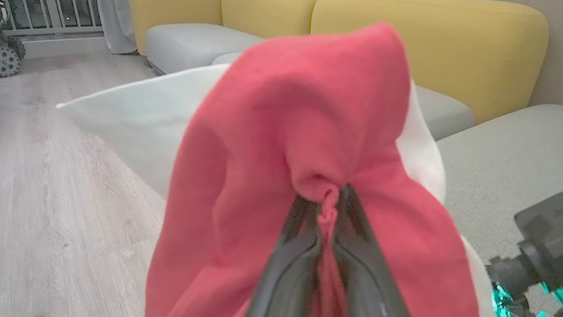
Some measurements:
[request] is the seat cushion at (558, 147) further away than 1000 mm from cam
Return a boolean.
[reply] false
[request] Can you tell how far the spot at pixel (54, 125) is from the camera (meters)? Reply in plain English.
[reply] The spot at pixel (54, 125) sits 1.770 m from the camera.
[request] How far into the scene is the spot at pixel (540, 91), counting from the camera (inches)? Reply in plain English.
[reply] The spot at pixel (540, 91) is at a depth of 44.0 in.
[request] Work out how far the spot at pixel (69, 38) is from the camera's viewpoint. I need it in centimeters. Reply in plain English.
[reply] The spot at pixel (69, 38) sits 325.0 cm from the camera.
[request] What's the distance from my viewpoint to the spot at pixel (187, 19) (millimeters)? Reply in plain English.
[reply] The camera sees the spot at pixel (187, 19) at a depth of 2675 mm.
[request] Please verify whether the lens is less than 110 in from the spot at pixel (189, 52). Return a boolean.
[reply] true
